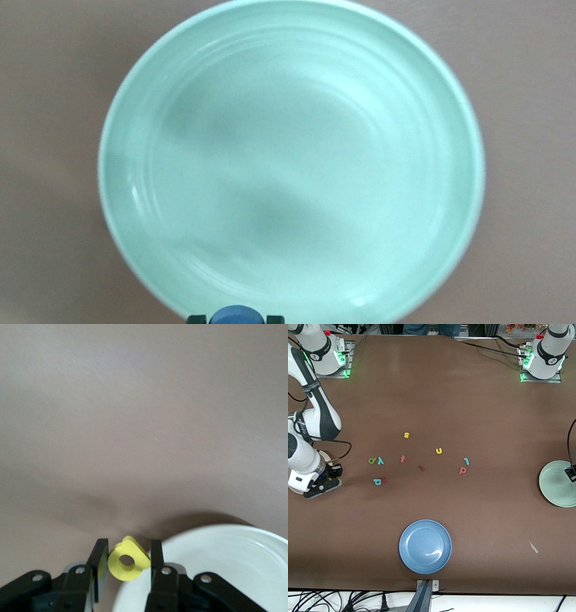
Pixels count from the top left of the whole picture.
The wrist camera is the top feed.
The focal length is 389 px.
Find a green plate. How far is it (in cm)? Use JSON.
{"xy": [287, 147], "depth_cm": 21.4}
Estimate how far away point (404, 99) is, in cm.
19.5
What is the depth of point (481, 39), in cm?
19.0
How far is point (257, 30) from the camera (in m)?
0.183
